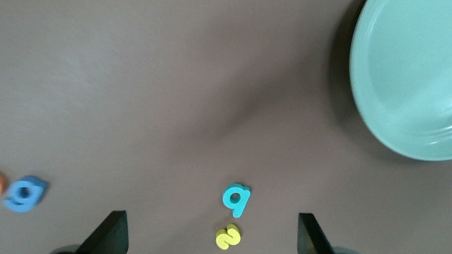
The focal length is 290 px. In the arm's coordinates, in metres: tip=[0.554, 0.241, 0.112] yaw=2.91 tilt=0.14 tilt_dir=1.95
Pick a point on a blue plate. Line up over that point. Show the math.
Blue plate: pixel (413, 51)
Spot straight below the gripper: (211, 149)
Offset right in the picture ~ 0.186 m
Offset up in the picture ~ 0.087 m
Picture right, in the arm's axes = (cos(yaw), sin(yaw)) = (cos(2.91), sin(2.91)) = (-0.973, 0.230)
Picture up, in the arm's axes = (-sin(yaw), cos(yaw)) = (-0.230, -0.973)
Move = offset right * picture right + offset up * picture up = 0.186 * (-0.973, 0.230) + 0.087 * (-0.230, -0.973) = (-0.201, -0.042) m
New position = tip + move = (0.554, 0.241) + (-0.201, -0.042) = (0.353, 0.199) m
Distance to move = sqrt((-0.201)**2 + (-0.042)**2) = 0.205 m
Lined up to begin with (within 0.02 m)? 0.205 >= 0.02, so no
